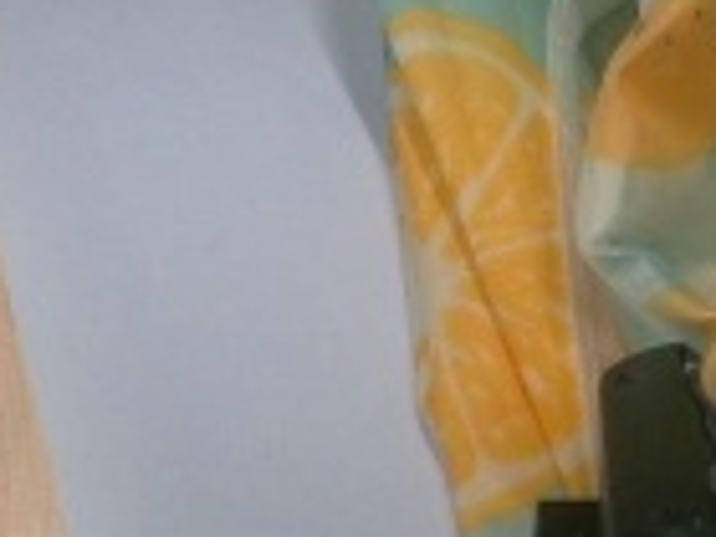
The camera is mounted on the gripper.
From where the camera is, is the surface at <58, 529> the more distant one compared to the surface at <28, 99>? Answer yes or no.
No
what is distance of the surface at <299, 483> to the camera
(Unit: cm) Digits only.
14.1
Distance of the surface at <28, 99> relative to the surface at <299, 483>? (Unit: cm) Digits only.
7.5
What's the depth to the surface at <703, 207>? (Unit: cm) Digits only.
9.2
